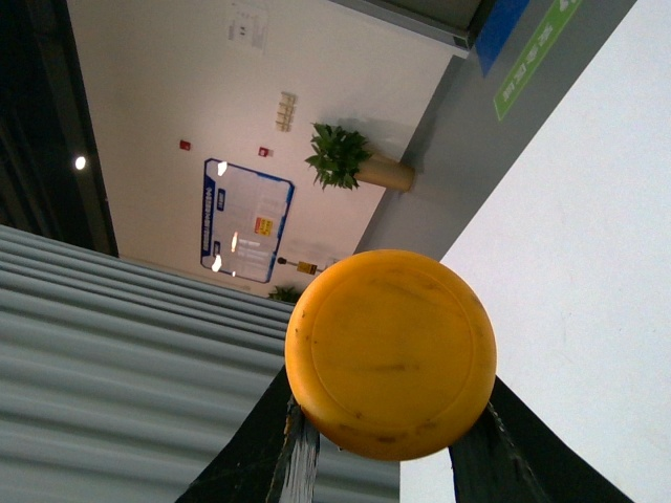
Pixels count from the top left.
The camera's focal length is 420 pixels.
what depth is the round yellow-orange mushroom-capped button located at (x=390, y=351) at
Reply in plain English.
The depth is 2.9 inches.
If you measured from the camera, would the surface at (x=433, y=427) or the surface at (x=629, y=243) be closer? Reply in plain English.
It looks like the surface at (x=433, y=427) is nearer.
For this image, determine the depth of the surface at (x=375, y=378). Reply in plain English.
2.8 inches, roughly.
